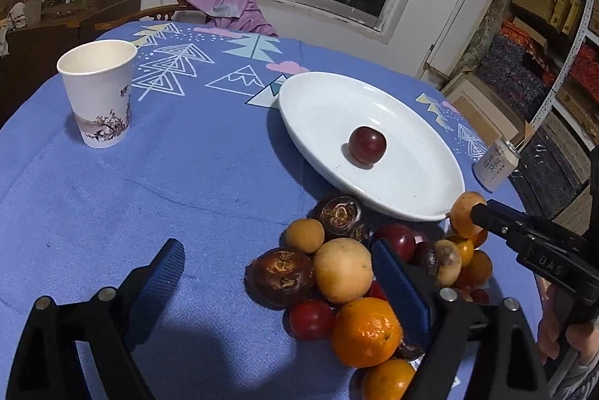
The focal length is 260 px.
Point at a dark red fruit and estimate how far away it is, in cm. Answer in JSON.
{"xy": [367, 145], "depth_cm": 24.5}
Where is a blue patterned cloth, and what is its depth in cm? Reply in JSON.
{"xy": [208, 380], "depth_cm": 10.6}
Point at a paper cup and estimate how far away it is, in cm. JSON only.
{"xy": [84, 81], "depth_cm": 13.9}
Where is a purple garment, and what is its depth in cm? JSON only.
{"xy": [229, 6], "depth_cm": 83.1}
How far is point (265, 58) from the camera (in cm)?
40.2
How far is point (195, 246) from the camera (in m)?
0.164
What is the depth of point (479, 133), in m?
1.015
